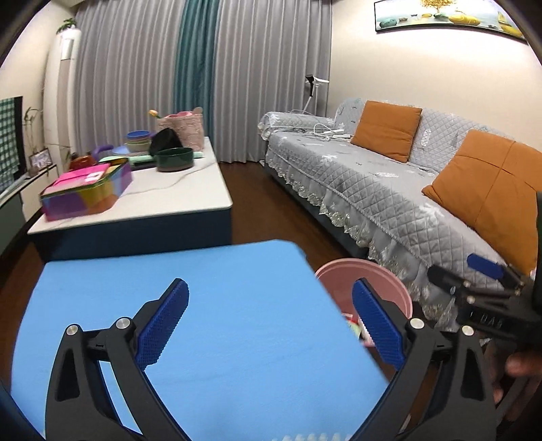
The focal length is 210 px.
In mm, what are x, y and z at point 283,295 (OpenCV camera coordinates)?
(21, 133, 358)

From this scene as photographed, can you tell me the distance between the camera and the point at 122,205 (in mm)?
402

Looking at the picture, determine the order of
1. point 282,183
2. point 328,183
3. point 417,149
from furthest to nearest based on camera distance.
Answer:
point 282,183, point 417,149, point 328,183

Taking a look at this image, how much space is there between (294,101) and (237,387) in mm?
2475

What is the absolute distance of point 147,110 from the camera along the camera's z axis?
5.298ft

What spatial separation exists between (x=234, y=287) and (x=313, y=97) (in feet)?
7.487

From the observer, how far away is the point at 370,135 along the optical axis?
1258 millimetres

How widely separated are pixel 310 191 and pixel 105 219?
970 millimetres

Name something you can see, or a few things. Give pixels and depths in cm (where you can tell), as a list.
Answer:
- grey quilted sofa [390, 190]: 62.0 cm
- little trash [352, 322]
- colourful box [85, 193]
- low white-topped table [176, 190]: 48.6 cm
- blue table [220, 305]: 32.7 cm
- bin [373, 275]: 48.8 cm

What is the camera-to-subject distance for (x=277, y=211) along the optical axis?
1328mm

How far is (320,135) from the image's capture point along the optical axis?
1539 millimetres

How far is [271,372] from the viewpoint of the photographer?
0.231 metres

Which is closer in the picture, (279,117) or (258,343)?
(258,343)

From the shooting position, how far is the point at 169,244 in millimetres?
418

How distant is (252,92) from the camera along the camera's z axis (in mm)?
1899

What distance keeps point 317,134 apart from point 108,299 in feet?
5.499

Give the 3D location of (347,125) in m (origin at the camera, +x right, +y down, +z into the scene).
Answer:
(0.684, -0.857, 1.645)

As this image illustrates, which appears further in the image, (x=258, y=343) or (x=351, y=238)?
(x=351, y=238)
